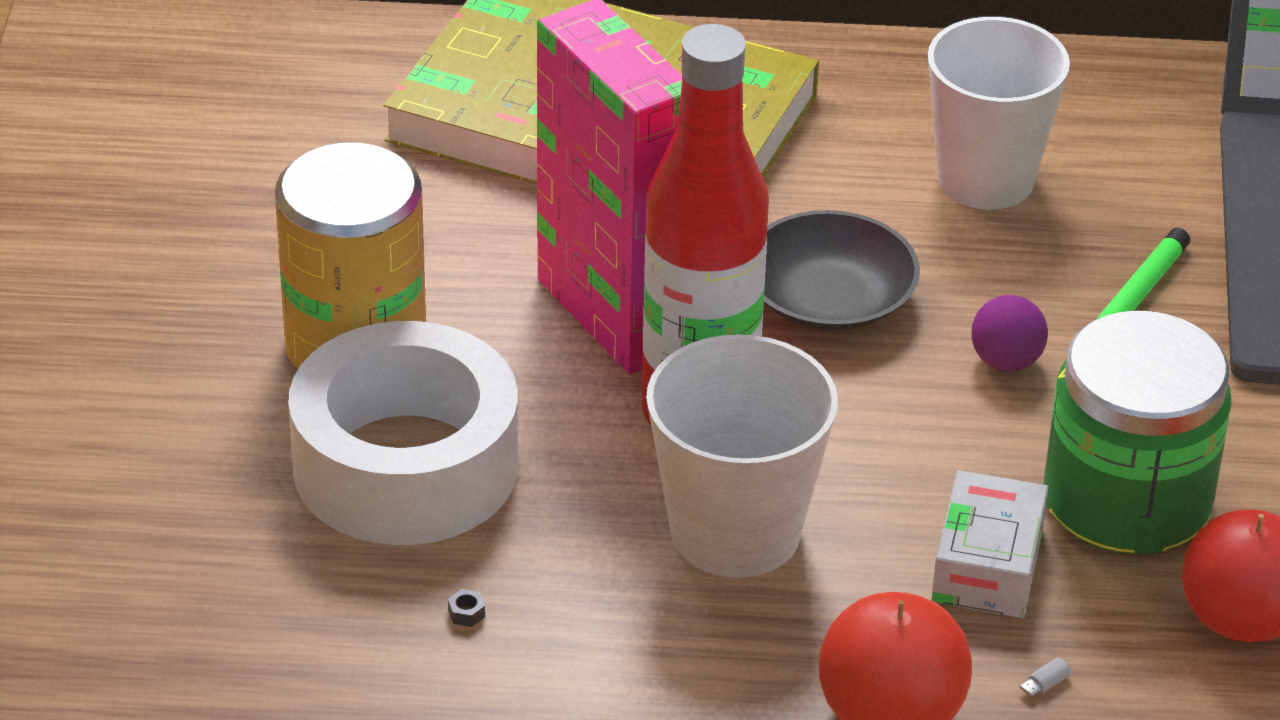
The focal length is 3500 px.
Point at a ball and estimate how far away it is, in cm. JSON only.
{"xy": [1009, 333], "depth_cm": 180.1}
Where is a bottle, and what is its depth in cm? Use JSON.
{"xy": [705, 211], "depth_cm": 168.6}
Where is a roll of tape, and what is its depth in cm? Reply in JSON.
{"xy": [411, 477], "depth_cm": 169.3}
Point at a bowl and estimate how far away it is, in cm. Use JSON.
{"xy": [837, 269], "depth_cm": 188.1}
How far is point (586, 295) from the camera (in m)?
1.830
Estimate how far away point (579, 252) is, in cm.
181.8
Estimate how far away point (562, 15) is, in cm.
176.5
